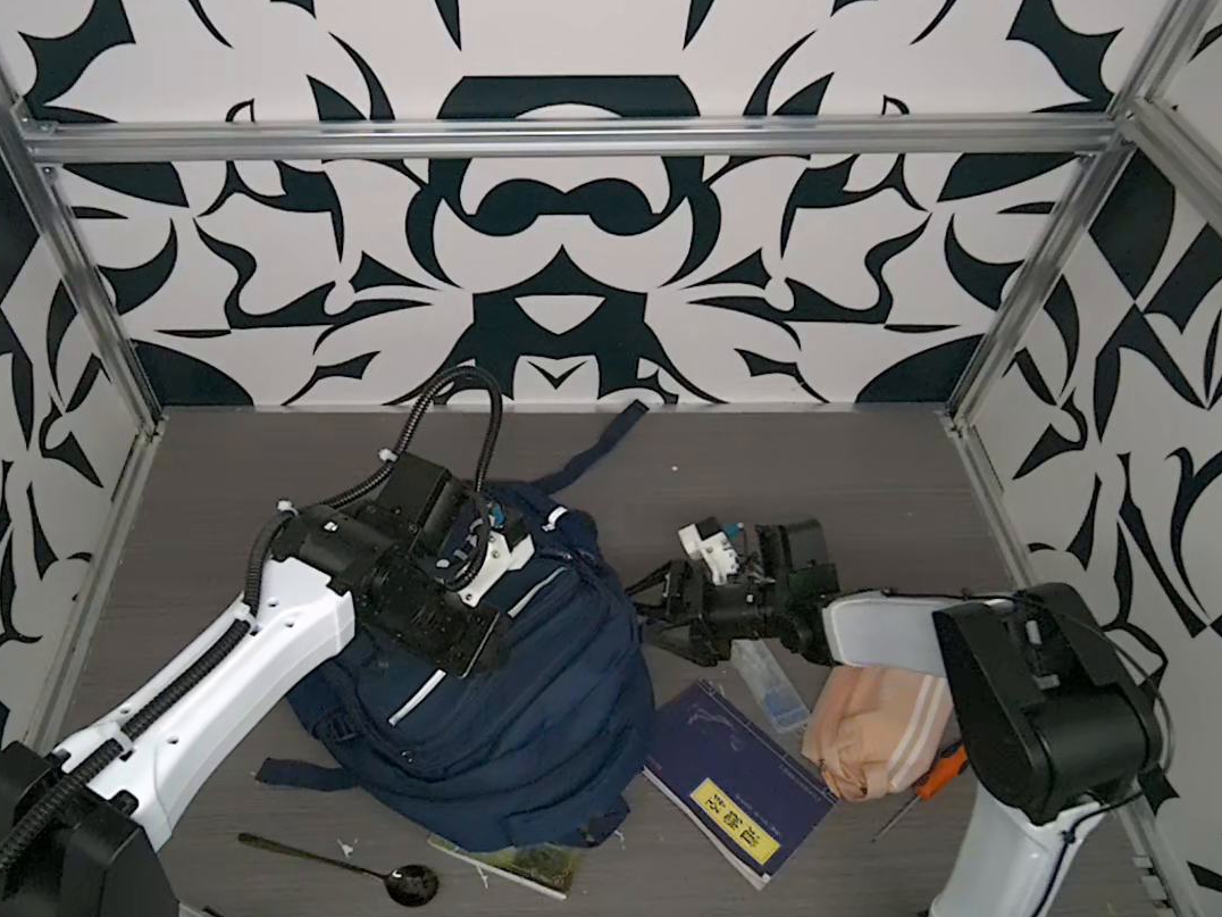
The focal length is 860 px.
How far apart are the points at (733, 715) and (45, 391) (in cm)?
89.3
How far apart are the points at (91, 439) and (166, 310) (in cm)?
19.7
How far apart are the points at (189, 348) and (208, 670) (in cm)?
83.5
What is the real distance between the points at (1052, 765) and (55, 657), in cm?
103.8
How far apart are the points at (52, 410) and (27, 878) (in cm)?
75.3
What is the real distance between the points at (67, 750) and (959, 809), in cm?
83.5
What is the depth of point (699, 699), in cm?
94.9
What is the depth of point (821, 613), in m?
0.749
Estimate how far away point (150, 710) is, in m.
0.455
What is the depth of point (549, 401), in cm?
128.5
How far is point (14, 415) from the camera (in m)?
0.980
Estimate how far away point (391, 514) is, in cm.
63.8
